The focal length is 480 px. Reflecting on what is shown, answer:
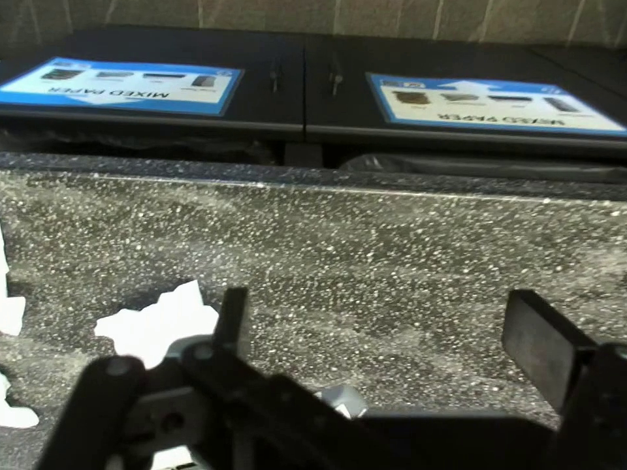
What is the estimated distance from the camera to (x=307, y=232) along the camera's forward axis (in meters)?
0.385

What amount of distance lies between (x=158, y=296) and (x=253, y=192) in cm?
14.2

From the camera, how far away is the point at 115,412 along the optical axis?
3.55 inches

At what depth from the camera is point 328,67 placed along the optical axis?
744 millimetres

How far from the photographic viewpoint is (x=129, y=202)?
373mm

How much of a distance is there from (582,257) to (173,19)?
0.991 metres

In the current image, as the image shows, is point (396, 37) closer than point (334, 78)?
No

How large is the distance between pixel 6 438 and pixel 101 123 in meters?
0.383

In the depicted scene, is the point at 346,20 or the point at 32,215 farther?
the point at 346,20

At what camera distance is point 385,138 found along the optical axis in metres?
0.515

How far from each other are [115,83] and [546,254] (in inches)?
20.84

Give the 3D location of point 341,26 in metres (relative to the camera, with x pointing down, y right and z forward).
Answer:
(-0.464, 0.060, 1.073)

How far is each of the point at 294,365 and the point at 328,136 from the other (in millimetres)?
241

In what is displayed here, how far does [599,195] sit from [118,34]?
0.862 meters

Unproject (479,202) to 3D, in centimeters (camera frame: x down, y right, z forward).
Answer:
(-2.4, 12.3, 36.3)

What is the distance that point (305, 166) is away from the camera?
0.477m

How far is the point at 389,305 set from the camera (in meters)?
0.423

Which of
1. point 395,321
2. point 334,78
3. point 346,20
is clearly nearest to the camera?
point 395,321

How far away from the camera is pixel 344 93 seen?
62.6 cm

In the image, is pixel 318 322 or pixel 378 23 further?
pixel 378 23

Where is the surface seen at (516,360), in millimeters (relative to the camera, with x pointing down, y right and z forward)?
(40, 65, 157)

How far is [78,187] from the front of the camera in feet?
1.199

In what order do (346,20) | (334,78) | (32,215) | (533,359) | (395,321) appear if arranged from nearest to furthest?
(533,359), (32,215), (395,321), (334,78), (346,20)
